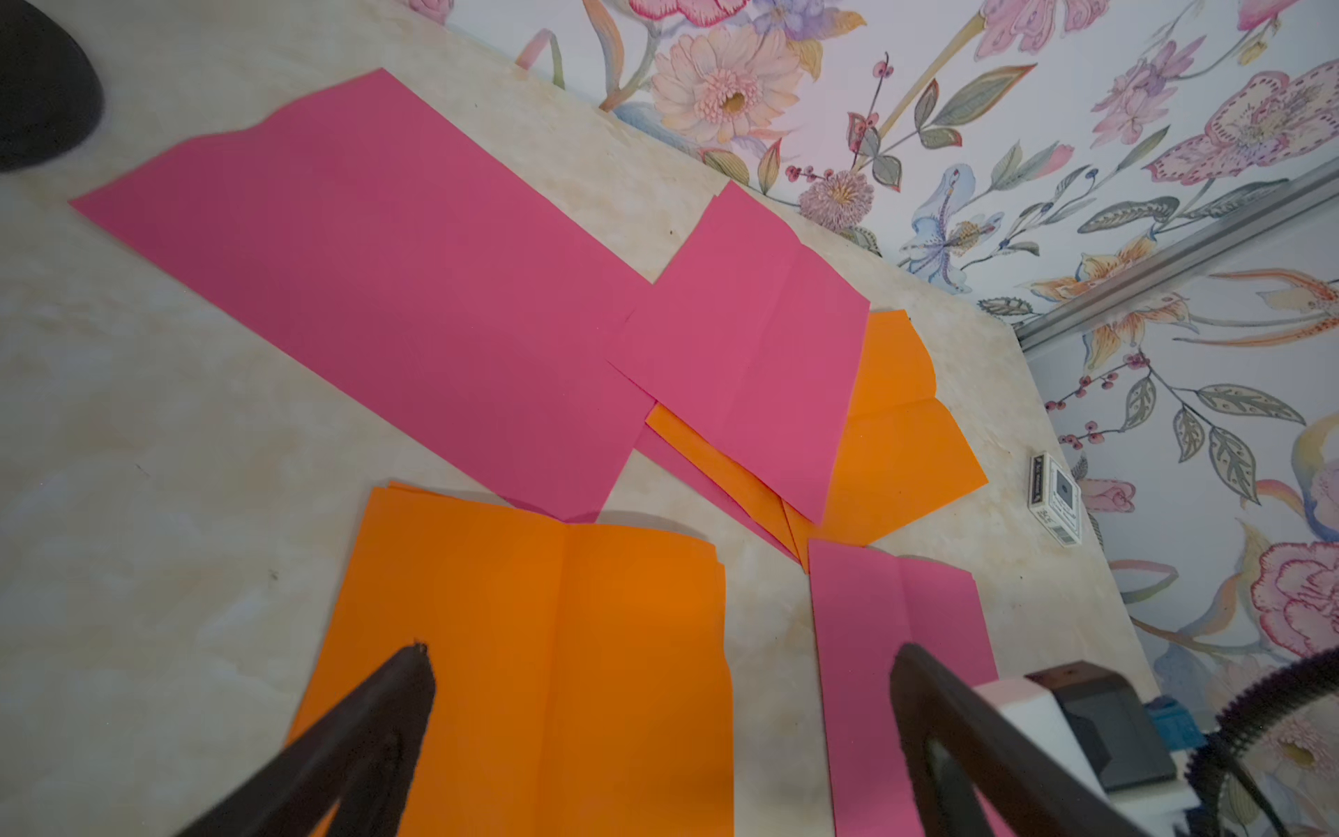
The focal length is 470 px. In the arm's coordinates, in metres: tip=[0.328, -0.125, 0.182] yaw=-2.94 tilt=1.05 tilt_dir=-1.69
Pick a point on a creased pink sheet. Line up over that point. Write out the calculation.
Creased pink sheet: pixel (341, 222)
Going straight down, the gripper lands at: (493, 677)
Gap right in the picture ~ -0.127 m
Gap up in the picture ~ 0.229 m
Picture right, in the arm's axes = (cos(yaw), sin(yaw)) = (cos(-2.94), sin(-2.94)) = (-0.980, -0.200)
Picture up, in the arm's axes = (-sin(yaw), cos(yaw)) = (0.200, -0.980)
Move = gap right * picture right + gap up * picture up = -0.127 * (-0.980, -0.200) + 0.229 * (0.200, -0.980) = (0.170, -0.199) m
Goal = tip + move = (0.328, -0.125) + (0.170, -0.199) = (0.498, -0.324) m
Distance to move = sqrt(0.170**2 + (-0.199)**2) = 0.262 m
Already lined up (within 0.02 m)? 0.262 >= 0.02, so no
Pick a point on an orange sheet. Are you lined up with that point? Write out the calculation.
Orange sheet: pixel (569, 623)
Going straight down, the gripper lands at: (493, 677)
Gap right in the picture ~ 0.036 m
Gap up in the picture ~ 0.024 m
Picture right, in the arm's axes = (cos(yaw), sin(yaw)) = (cos(-2.94), sin(-2.94)) = (-0.980, -0.200)
Picture up, in the arm's axes = (-sin(yaw), cos(yaw)) = (0.200, -0.980)
Move = gap right * picture right + gap up * picture up = 0.036 * (-0.980, -0.200) + 0.024 * (0.200, -0.980) = (-0.030, -0.031) m
Goal = tip + move = (0.328, -0.125) + (-0.030, -0.031) = (0.298, -0.156) m
Distance to move = sqrt((-0.030)**2 + (-0.031)**2) = 0.043 m
Lined up (within 0.02 m)? 0.043 >= 0.02, so no
